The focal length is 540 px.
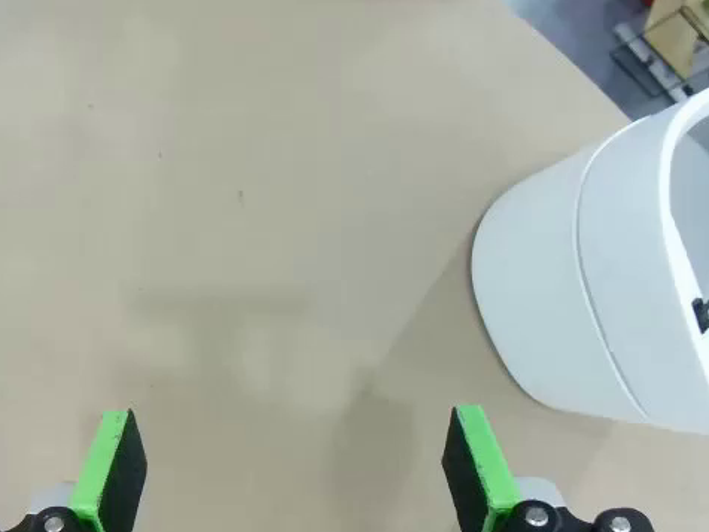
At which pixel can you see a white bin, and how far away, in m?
[595, 297], 0.189 m

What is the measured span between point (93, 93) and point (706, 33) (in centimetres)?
160.8

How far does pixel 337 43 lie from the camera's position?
27.4 centimetres

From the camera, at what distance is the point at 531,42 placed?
31.1 cm

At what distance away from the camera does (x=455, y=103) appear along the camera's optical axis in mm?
287

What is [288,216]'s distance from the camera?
25.4 cm

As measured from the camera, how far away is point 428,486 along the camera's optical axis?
0.834ft

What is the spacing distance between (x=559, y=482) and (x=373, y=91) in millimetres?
237

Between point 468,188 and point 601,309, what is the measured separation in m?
0.114

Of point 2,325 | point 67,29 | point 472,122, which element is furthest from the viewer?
point 472,122

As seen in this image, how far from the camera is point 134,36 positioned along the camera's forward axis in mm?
246

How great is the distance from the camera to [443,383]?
26.3 cm

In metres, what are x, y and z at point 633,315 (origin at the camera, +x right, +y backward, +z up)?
(0.098, -0.173, -0.016)

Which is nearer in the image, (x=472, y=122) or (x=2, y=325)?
(x=2, y=325)

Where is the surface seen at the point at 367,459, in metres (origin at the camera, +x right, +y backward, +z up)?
(0.006, -0.248, -0.092)

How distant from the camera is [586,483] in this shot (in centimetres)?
27.9

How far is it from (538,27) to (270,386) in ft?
5.056

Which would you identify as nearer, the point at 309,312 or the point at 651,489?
the point at 309,312
